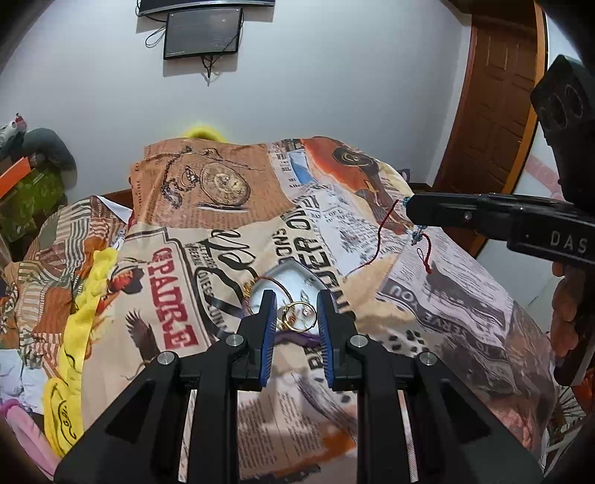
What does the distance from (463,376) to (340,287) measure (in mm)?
194

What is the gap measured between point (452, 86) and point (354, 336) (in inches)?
95.27

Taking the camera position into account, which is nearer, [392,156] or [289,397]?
[289,397]

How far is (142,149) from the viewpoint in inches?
41.22

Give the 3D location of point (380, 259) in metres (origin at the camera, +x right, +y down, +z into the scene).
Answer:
(0.116, 0.027, 0.305)

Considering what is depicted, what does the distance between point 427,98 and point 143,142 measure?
7.021 ft

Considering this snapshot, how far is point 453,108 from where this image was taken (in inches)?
58.88

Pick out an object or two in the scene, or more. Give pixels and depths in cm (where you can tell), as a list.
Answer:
- wooden door (494, 93)
- yellow cloth (74, 335)
- gold ring (299, 317)
- red thread (379, 238)
- small silver heart-shaped tray (293, 277): 26.4 cm
- dark screen (202, 33)

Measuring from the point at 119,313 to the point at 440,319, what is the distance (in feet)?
1.262

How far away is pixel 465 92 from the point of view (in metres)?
1.305

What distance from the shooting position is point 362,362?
7.0 cm

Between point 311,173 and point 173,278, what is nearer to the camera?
point 173,278

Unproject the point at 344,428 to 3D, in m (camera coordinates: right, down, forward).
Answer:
(0.039, 0.156, 0.139)

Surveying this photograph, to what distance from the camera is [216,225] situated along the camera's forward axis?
17.40 inches

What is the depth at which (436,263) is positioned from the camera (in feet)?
1.094

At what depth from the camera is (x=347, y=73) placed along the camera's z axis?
3.827ft

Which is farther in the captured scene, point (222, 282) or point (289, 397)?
point (222, 282)

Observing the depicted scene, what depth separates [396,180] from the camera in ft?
2.237
